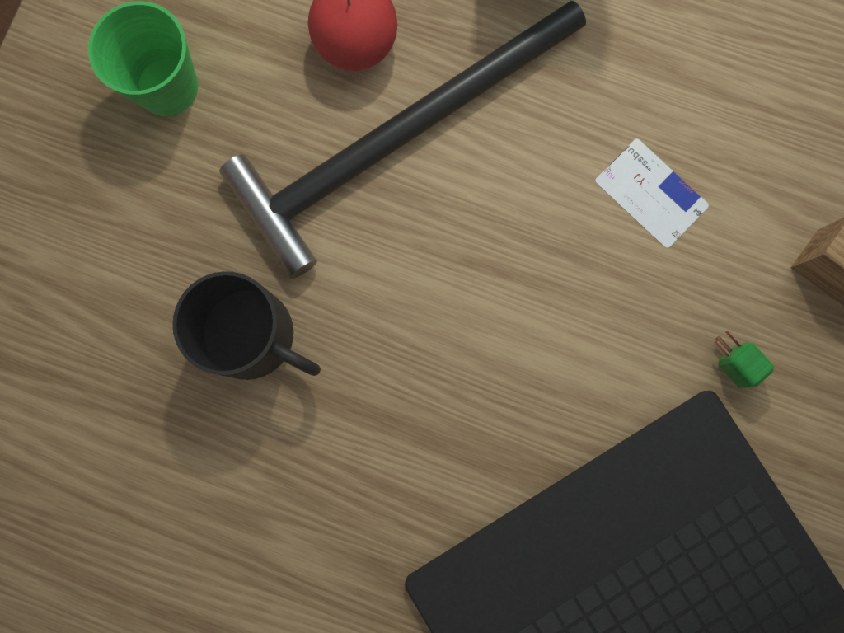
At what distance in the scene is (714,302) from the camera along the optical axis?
2.319 feet

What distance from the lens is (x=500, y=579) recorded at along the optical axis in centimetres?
66.8

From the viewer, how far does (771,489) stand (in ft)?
2.219

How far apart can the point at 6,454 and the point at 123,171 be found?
258mm

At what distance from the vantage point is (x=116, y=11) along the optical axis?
65.9 cm

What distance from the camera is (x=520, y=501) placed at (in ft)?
2.255

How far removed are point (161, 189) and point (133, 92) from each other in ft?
0.315

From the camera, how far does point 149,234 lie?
715 millimetres

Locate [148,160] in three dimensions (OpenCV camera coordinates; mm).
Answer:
(-237, -136, 723)

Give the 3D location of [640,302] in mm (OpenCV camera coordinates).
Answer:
(186, -12, 707)

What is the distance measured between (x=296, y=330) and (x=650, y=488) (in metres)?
0.320

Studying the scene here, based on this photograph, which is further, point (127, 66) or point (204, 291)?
point (127, 66)

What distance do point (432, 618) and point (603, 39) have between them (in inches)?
20.24

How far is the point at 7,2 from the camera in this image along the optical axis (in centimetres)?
152.8

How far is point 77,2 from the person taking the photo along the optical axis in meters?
0.741

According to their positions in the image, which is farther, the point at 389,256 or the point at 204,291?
the point at 389,256
